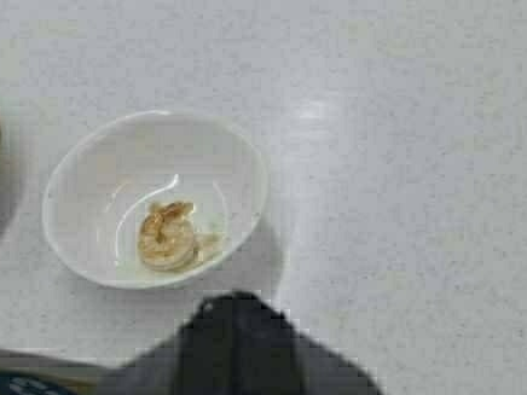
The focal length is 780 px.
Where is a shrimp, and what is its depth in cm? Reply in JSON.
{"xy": [166, 238], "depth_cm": 47.8}
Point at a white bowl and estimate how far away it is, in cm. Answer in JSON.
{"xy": [155, 156], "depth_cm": 51.1}
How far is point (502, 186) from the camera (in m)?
0.500
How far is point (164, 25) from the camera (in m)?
0.611
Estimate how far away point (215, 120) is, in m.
0.501
